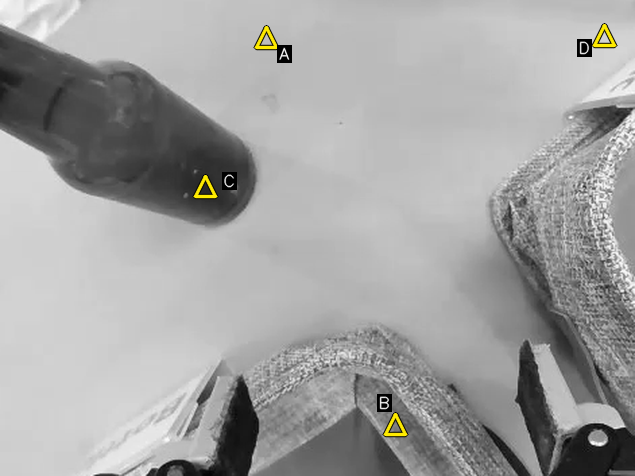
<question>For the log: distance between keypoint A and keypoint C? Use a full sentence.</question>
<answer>From keypoint A to keypoint C it is 11.4 cm.</answer>
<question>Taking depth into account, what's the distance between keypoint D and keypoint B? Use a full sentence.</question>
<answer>A straight line from keypoint D to keypoint B would be 24.7 cm long.</answer>
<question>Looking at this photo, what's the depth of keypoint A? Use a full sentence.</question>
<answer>The range from the camera to keypoint A is 27.7 cm.</answer>
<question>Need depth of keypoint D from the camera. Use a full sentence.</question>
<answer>Along the camera's viewing axis, keypoint D is 23.0 cm out.</answer>
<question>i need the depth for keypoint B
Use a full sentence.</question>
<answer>In this image, the depth of keypoint B is roughly 23.2 cm.</answer>
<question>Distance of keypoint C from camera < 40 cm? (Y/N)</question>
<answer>Y</answer>
